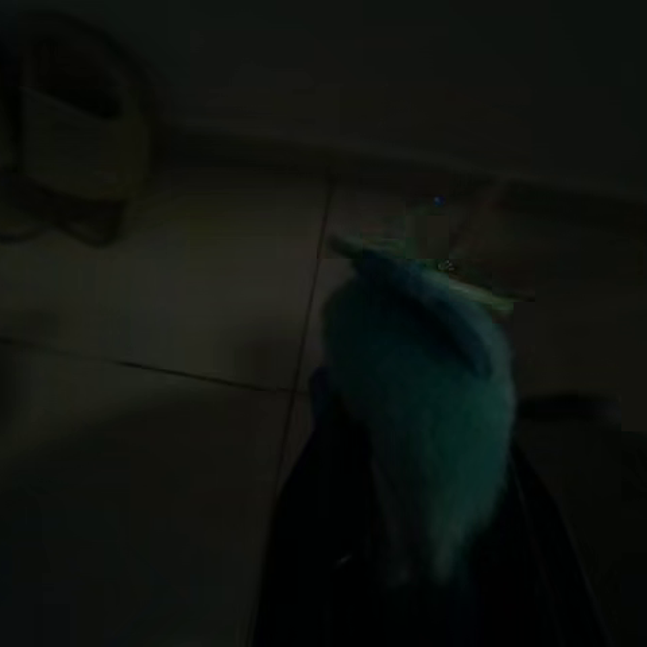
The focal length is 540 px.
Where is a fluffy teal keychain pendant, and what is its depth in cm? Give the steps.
Location: (418, 353)
Opposite edges: (356, 421), (511, 378)
Size in pixels = √((511 − 356)² + (421 − 378)²) = 161 px
Physical size ≈ 2.2 cm
Depth = focal length × physical size ÷ size in pixels = 540 × 2.2 ÷ 161 = 7.4 cm
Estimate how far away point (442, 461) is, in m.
0.069
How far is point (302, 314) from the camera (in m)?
0.649
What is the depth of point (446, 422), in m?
0.070
